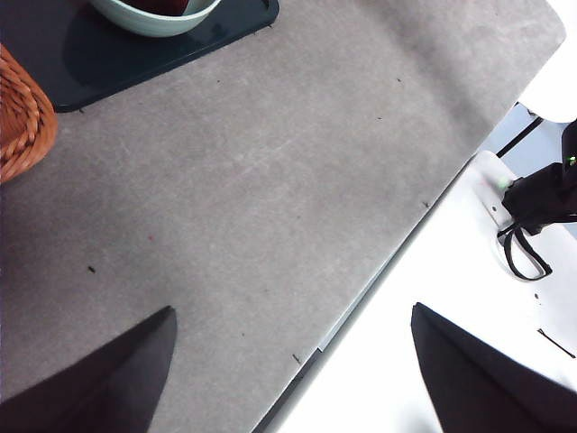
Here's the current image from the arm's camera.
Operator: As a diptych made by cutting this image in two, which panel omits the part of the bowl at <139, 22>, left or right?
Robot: Right.
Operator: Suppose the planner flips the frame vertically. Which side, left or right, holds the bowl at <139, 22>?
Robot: Left.
